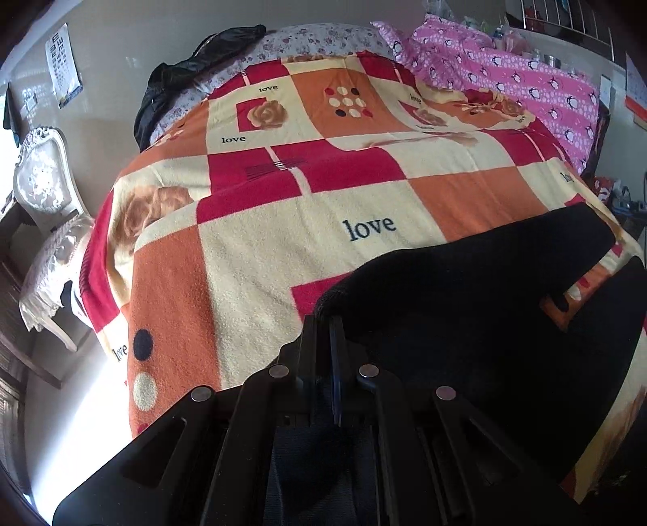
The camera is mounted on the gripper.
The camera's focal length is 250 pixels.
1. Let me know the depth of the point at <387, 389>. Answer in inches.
It's roughly 2.7 inches from the lens.
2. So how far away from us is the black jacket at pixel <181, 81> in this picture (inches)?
Around 22.9 inches.
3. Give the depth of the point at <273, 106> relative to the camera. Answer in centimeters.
Somewhere near 57.0 centimeters.
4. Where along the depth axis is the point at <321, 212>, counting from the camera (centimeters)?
Around 26.6 centimeters.
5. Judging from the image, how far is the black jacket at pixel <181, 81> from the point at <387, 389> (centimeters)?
They're about 97.4 centimeters apart.
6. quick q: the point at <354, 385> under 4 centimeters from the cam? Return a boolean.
false
